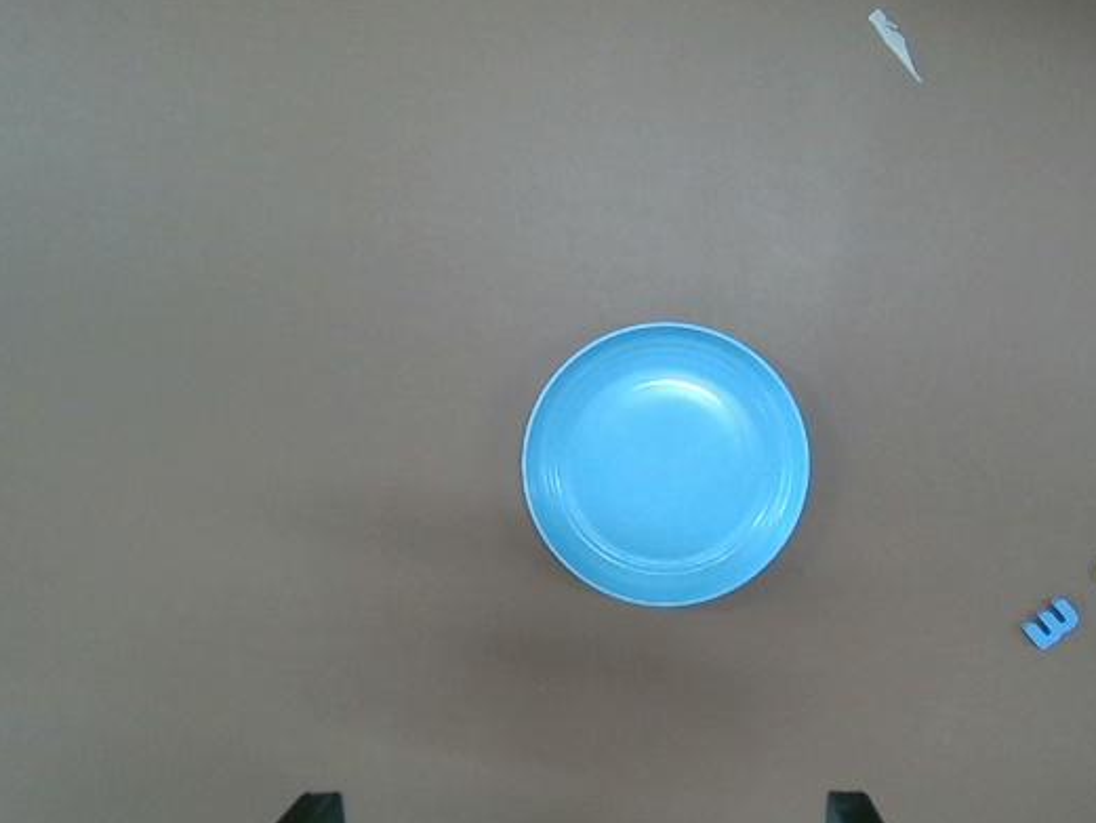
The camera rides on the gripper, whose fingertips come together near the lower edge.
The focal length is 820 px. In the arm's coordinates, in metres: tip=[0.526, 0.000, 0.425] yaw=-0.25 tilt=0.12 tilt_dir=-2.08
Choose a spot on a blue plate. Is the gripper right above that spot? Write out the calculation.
Blue plate: pixel (665, 464)
Spot straight below the gripper: (643, 466)
Offset right in the image ≈ 0.016 m
Offset up in the image ≈ 0.002 m
Image right, in the arm's axes = (cos(yaw), sin(yaw)) = (cos(-0.25), sin(-0.25)) = (0.969, -0.247)
Image up, in the arm's axes = (-sin(yaw), cos(yaw)) = (0.247, 0.969)
Move = offset right × image right + offset up × image up = 0.016 × (0.969, -0.247) + 0.002 × (0.247, 0.969) = (0.016, -0.002) m
New position = tip + move = (0.526, 0.000) + (0.016, -0.002) = (0.542, -0.002) m
Distance to move = √(0.016² + (-0.002)²) = 0.016 m
Lined up (within 0.02 m)? 0.016 < 0.02, so yes
